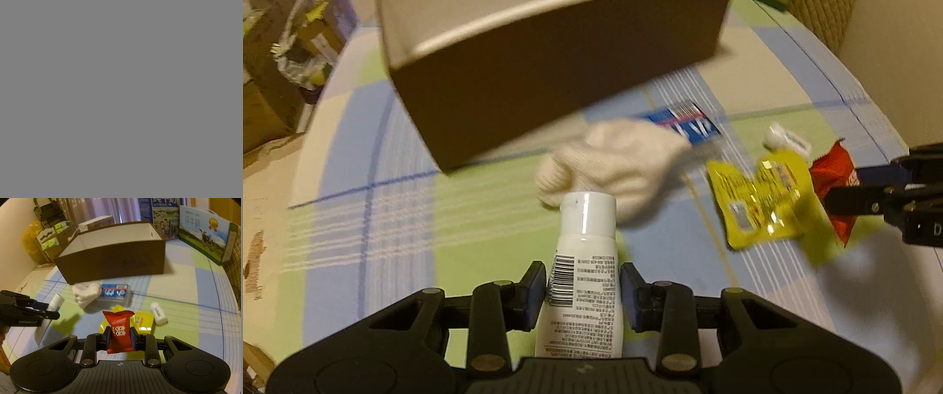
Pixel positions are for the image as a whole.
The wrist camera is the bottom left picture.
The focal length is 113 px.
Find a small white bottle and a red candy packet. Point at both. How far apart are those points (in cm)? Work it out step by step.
Small white bottle: pixel (159, 315), depth ≈ 22.3 cm
Red candy packet: pixel (119, 330), depth ≈ 13.4 cm
Difference in the image plane ≈ 8.2 cm
Depth difference = 22.3 − 13.4 = 8.9 cm
Total distance = √(difference in the image plane² + depth difference²) = √(8.2² + 8.9²) = 12.1 cm
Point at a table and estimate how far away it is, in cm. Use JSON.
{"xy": [188, 333], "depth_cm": 20.7}
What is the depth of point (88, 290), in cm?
26.5
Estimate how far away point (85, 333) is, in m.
0.253
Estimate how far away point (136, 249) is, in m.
0.269
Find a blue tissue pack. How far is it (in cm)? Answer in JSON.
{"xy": [115, 292], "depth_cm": 28.1}
